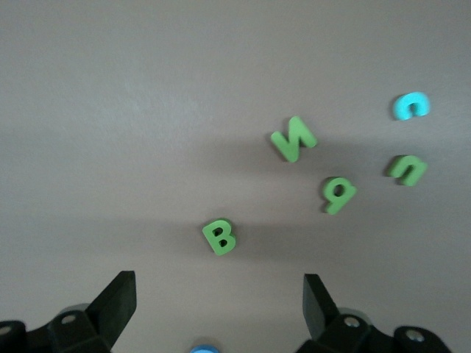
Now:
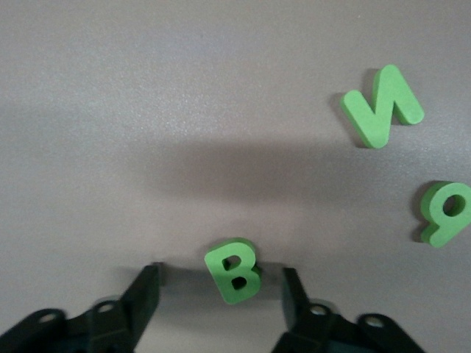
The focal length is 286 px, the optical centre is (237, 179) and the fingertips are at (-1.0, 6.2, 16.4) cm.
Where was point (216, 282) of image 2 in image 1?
[210, 243]
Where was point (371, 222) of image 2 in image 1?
[296, 203]
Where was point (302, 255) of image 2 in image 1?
[258, 225]
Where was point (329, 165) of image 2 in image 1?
[268, 173]
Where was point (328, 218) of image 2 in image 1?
[271, 203]
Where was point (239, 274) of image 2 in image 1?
[222, 238]
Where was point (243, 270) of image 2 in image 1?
[224, 235]
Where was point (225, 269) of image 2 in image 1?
[214, 235]
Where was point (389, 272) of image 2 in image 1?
[310, 231]
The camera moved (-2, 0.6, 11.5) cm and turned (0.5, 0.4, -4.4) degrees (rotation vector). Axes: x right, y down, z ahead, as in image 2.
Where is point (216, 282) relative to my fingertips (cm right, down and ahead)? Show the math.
In image 1: (210, 243)
Lens distortion: small
Without the rotation = (210, 243) rotated by (-0.5, -0.4, 4.4) degrees = (203, 243)
Shift in y = 243 − 282 = -39 px
Pixels from centre = 243 − 179 = 64 px
Depth = (focal length × move down − pixels from centre × move ahead) / shift = (286 × 0.6 − 64 × 11.5) / (-39) = (171.6 − 736) / (-39) = -564.4 / (-39) = 14.5 cm
Right of the camera = (x − centre x) × depth / focal length = (216 − 237) × 14.5 / 286 = -1.1 cm
Down from the camera = (y − centre y) × depth / focal length = (282 − 179) × 14.5 / 286 = 5.2 cm
From the fingertips = (right, down, depth) − fingertips = (-1.1, 5.2, 14.5) − (-1.0, 6.2, 16.4) = (-0.1, -1.0, -1.9) cm
Would closing now pinch that exact spot? maybe
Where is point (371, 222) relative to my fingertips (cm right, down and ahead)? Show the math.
In image 1: (296, 203)
Lens distortion: small
Without the rotation = (296, 203) rotated by (-0.5, -0.4, 4.4) degrees = (292, 210)
Shift in x = 292 − 371 = -79 px
Pixels from centre = 292 − 237 = 55 px
Depth = (focal length × move right − pixels from centre × move ahead) / shift = (286 × (-2) − 55 × 11.5) / (-79) = (-572 − 632.5) / (-79) = -1204.5 / (-79) = 15.2 cm
Right of the camera = (x − centre x) × depth / focal length = (371 − 237) × 15.2 / 286 = 7.1 cm
Down from the camera = (y − centre y) × depth / focal length = (222 − 179) × 15.2 / 286 = 2.3 cm
From the fingertips = (right, down, depth) − fingertips = (7.1, 2.3, 15.2) − (-1.0, 6.2, 16.4) = (8.1, -3.9, -1.2) cm
Would closing now pinch that exact spot? no
